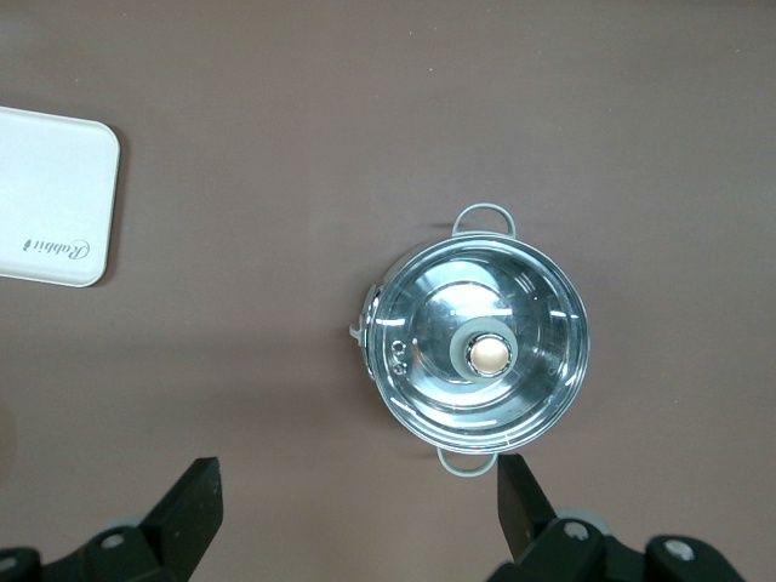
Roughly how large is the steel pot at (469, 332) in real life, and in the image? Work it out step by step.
Physical size ≈ 25.2 cm
Opposite edges: (408, 256), (546, 428)
Size in the image = √((546 − 408)² + (428 − 256)²) = 221 px
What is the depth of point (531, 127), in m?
0.62
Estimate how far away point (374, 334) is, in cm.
52.9
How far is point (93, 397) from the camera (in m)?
0.64
